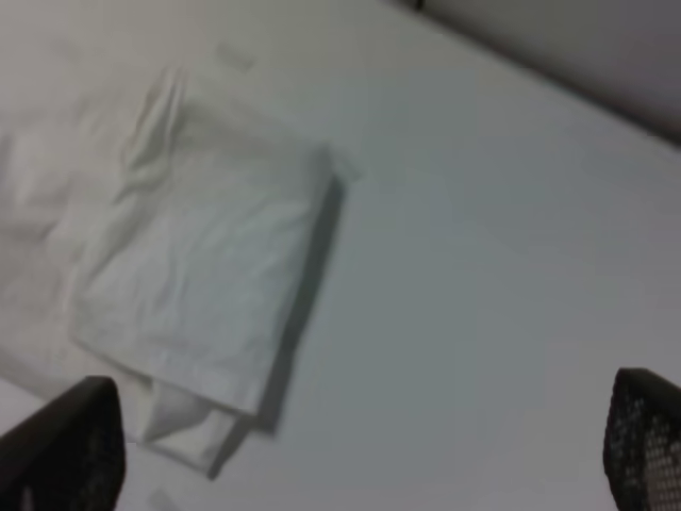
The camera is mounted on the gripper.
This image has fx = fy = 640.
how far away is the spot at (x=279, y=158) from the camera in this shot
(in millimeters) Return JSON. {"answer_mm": 428}
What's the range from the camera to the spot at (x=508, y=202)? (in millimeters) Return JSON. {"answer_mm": 458}
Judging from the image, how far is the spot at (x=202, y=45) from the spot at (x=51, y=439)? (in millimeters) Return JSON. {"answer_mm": 384}
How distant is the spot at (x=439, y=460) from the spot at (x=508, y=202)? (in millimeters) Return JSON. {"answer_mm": 184}
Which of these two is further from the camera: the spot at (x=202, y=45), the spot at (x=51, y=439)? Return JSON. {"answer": "spot at (x=202, y=45)"}
